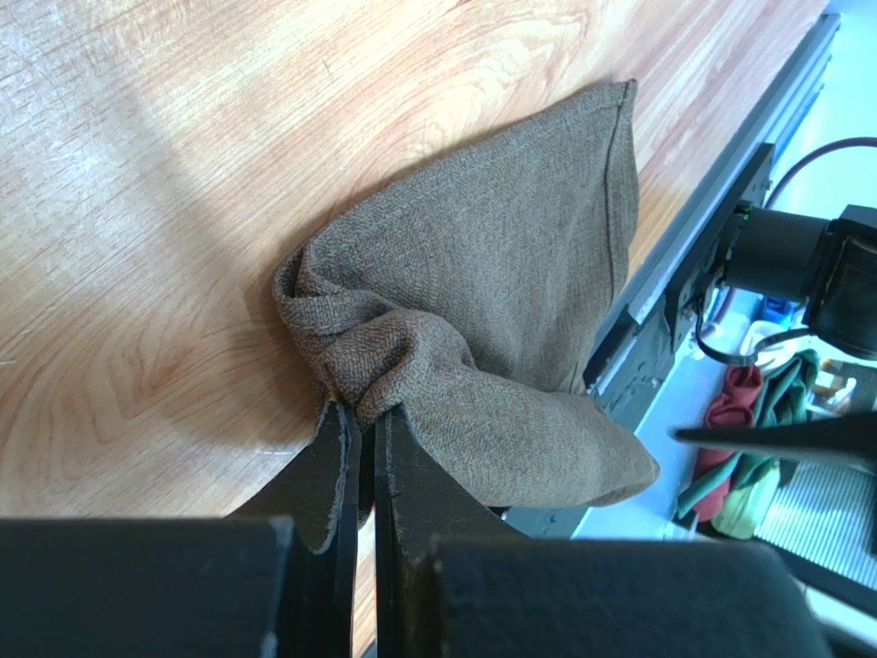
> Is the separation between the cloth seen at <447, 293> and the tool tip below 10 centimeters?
yep
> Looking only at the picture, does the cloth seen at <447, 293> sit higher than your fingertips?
yep
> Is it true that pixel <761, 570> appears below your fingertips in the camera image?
yep
